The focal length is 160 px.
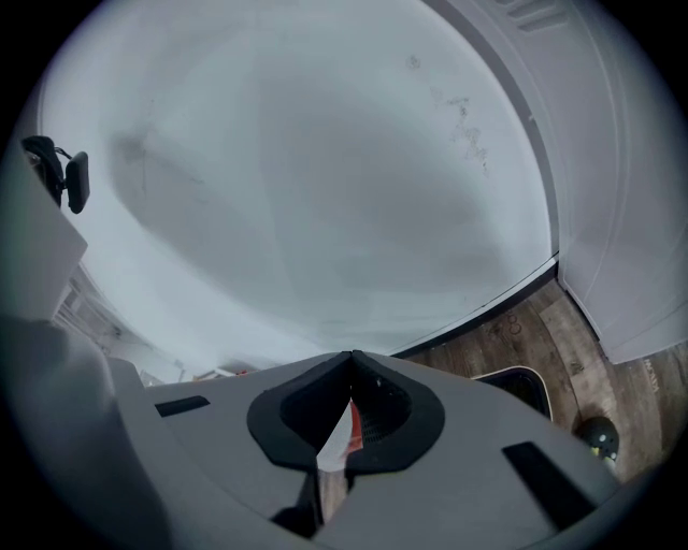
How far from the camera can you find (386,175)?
16.7cm

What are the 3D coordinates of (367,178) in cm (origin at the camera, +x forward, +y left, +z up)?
(17.0, -2.2, 10.9)

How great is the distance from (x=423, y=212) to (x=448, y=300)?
0.229 meters

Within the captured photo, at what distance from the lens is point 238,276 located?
0.286m

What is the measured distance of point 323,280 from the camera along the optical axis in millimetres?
290

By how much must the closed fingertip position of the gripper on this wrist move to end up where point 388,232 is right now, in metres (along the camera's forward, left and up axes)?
(0.112, -0.063, 0.110)

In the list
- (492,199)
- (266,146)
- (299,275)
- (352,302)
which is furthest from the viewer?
(352,302)

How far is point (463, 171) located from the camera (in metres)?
0.152

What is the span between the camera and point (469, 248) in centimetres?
22.9

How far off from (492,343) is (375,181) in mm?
509

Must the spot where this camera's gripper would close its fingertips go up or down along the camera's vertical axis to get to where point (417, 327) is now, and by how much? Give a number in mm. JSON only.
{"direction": "down", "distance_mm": 93}

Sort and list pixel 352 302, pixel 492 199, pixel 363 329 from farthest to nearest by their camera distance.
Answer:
pixel 363 329
pixel 352 302
pixel 492 199

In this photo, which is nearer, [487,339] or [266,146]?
[266,146]

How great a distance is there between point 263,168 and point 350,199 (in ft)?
0.368

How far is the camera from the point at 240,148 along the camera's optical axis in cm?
14.1

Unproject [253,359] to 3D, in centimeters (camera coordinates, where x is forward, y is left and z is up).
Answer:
(65.7, 45.1, -40.8)

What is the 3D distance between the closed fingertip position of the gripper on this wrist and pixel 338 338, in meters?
0.381

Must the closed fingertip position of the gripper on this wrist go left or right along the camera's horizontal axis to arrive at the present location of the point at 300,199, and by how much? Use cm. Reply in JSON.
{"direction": "left", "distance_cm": 5.3}

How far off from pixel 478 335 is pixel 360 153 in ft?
1.782

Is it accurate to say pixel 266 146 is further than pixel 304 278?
No

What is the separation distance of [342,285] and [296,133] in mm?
237

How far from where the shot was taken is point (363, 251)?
244 mm

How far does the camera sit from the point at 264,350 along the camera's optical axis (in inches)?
22.12

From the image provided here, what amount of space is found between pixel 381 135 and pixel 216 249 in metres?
0.305

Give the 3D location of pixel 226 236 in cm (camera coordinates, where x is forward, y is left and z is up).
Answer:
(22.5, 19.8, 6.0)

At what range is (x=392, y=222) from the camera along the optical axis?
20.9cm

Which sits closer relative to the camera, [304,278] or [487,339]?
[304,278]
